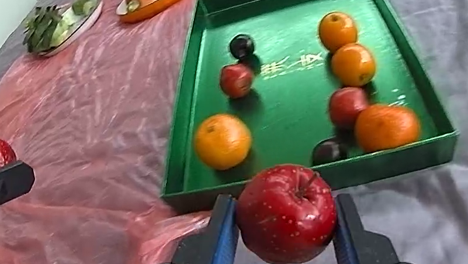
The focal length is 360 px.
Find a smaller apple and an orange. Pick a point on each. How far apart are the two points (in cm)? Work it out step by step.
Smaller apple: pixel (347, 102), depth ≈ 27.5 cm
Orange: pixel (221, 139), depth ≈ 27.4 cm
Difference across the image ≈ 10.1 cm
Depth difference = 27.5 - 27.4 = 0.1 cm
Straight-line distance = √(difference across the image² + depth difference²) = √(10.1² + 0.1²) = 10.1 cm
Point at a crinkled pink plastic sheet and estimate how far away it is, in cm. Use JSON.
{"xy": [87, 113], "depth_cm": 41.6}
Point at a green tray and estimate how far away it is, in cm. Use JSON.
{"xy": [279, 10], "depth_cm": 43.7}
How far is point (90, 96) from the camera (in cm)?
44.1
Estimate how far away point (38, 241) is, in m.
0.292
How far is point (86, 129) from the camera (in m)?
0.392
